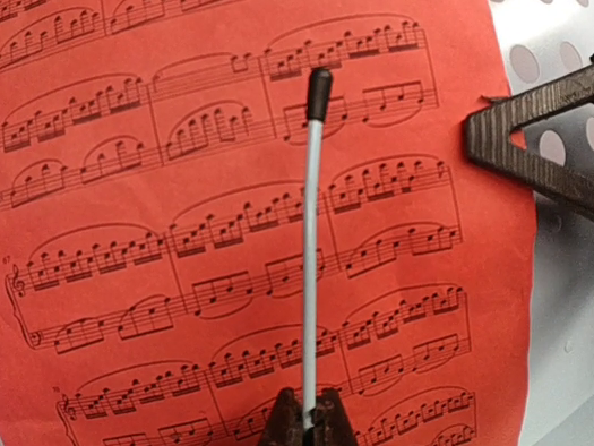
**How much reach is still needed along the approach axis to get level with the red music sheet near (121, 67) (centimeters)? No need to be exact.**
5 cm ahead.

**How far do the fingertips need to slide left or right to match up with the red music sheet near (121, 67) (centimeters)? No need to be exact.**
Something like 6 cm left.

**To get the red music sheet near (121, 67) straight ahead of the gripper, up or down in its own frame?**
It's up in the gripper's frame.

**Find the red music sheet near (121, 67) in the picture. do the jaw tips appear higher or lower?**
In the picture, the jaw tips appear lower than the red music sheet near (121, 67).

